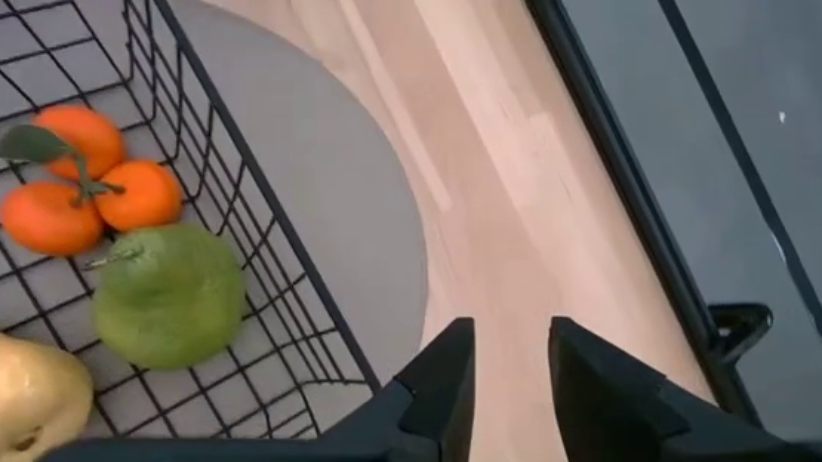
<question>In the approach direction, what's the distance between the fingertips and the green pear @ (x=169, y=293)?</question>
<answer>In the gripper's forward direction, the gap from the tips to the green pear @ (x=169, y=293) measures 11.5 centimetres.</answer>
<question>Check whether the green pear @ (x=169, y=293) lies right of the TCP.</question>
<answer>no</answer>
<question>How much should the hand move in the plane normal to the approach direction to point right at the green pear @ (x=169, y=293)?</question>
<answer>Aligning the claw with the green pear @ (x=169, y=293) in the gripper's frame takes 15.1 centimetres left and 3.9 centimetres down.</answer>
